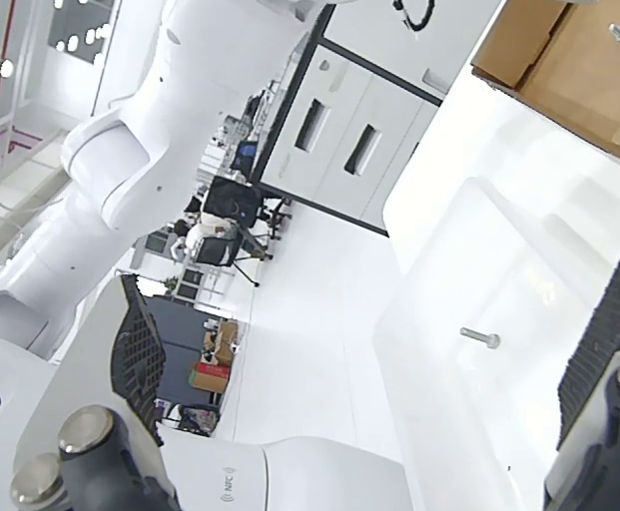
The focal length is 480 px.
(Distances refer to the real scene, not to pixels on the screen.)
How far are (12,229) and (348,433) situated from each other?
17.107 ft

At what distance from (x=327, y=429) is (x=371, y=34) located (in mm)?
2168

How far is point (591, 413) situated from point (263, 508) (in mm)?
461

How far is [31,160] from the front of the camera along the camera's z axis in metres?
6.23

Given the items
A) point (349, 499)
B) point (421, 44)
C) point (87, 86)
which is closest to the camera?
point (349, 499)

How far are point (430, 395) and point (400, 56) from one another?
2.855ft

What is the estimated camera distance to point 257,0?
0.41m

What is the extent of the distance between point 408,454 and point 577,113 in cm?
36.2

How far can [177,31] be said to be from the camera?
1.401 ft

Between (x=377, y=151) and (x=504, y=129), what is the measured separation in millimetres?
658

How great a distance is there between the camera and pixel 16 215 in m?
6.00

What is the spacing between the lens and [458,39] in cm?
104.8

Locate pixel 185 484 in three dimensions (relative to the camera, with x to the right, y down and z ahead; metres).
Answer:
(-0.120, 0.217, 0.476)

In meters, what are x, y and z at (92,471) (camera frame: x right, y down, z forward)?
(-0.033, 0.032, 0.077)

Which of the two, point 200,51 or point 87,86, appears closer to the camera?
point 200,51

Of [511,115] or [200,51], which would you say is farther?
[511,115]

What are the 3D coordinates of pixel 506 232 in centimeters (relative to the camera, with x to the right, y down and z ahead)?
(17.9, -2.1, 43.0)

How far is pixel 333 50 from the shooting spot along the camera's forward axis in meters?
1.05

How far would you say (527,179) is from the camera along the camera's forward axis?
487 mm

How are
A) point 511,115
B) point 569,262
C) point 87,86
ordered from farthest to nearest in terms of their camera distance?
point 87,86
point 511,115
point 569,262

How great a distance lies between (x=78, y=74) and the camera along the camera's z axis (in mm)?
6028

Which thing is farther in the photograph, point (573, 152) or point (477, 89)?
point (477, 89)

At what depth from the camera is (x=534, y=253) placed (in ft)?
1.43
